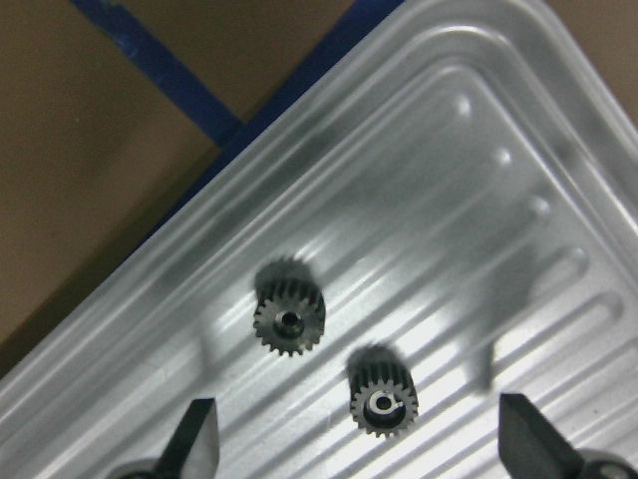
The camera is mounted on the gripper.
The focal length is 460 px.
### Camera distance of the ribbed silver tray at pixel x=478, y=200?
135 mm

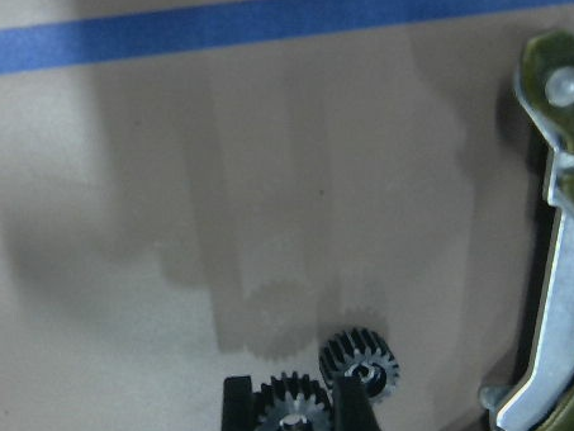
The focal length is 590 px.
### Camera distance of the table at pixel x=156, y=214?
153 mm

